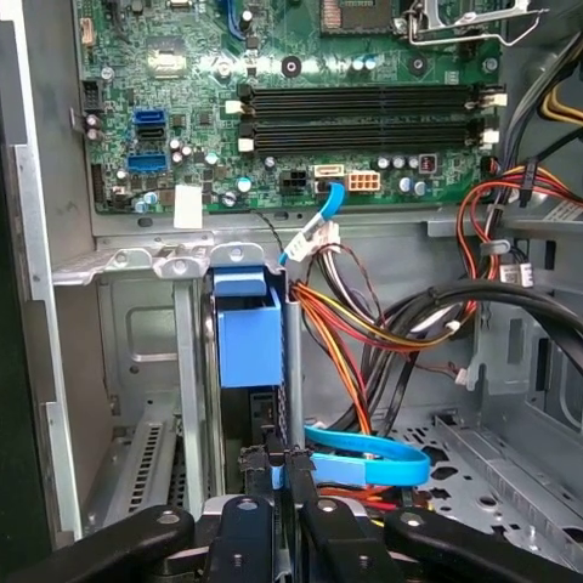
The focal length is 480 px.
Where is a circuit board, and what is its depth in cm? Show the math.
Location: (165, 63)
Edge pixels: (84, 106), (475, 106)
Size in pixels = 475 - 84 = 391 px
Real size ≈ 22.5 cm
Distance = focal length × real size / size in pixels = 480 × 22.5 / 391 = 27.6 cm
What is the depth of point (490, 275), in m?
0.28
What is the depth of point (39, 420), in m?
0.15
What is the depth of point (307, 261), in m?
0.31
